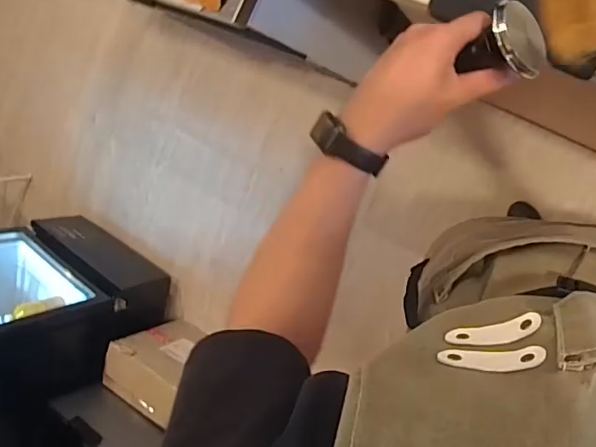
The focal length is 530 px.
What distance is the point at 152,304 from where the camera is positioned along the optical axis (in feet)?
5.677

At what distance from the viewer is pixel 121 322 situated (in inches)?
61.90

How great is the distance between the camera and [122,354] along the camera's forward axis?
1.485m

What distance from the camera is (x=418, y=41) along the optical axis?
359 millimetres

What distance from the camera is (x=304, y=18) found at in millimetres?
936

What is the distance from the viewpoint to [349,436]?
0.764 ft

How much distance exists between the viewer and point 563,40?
0.749 feet

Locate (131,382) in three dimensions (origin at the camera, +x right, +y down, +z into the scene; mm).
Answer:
(-504, 438, 1414)

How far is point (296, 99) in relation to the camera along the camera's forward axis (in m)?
1.586

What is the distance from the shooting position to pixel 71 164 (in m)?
2.010

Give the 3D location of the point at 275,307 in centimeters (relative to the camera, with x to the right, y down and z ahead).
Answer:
(-1.9, 6.2, 39.4)

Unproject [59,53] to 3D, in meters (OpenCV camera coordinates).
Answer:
(-1.039, -0.657, 1.941)
